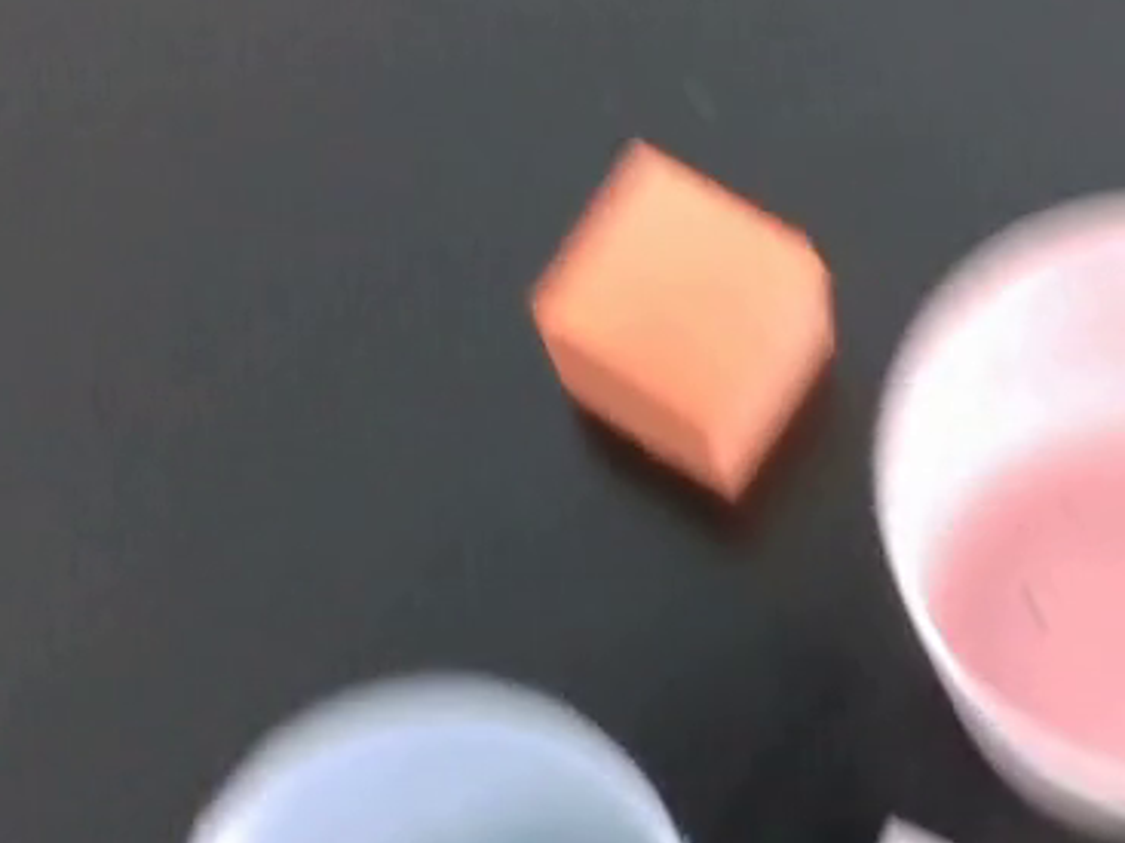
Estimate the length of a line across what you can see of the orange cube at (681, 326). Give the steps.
Actual span ~ 4.9 cm
Opposite edges: (613, 430), (759, 210)
Span in pixels = sqrt((759 - 613)**2 + (430 - 210)**2) = 264 px
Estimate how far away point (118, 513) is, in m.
0.35
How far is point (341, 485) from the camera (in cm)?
34.9
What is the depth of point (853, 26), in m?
0.38
